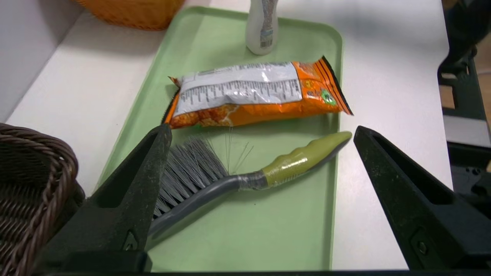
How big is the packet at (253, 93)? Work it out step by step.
Physical span ≈ 20.7 cm
Edges: (172, 101), (338, 85)
Span in pixels = √((338 − 172)² + (101 − 85)²) = 167 px
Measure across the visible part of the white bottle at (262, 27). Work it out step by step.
Physical span ≈ 4.3 cm
Edges: (246, 27), (277, 27)
Span in pixels = 277 − 246 = 31 px
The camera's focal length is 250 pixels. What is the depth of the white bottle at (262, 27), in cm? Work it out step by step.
Depth = focal length × physical span ÷ span in pixels = 250 × 4.3 ÷ 31 = 34.7 cm
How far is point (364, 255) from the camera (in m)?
0.260
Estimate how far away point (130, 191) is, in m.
0.079
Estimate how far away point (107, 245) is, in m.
0.062
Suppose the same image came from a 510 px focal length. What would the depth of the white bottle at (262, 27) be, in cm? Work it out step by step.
Depth = focal length × physical span ÷ span in pixels = 510 × 4.3 ÷ 31 = 70.7 cm
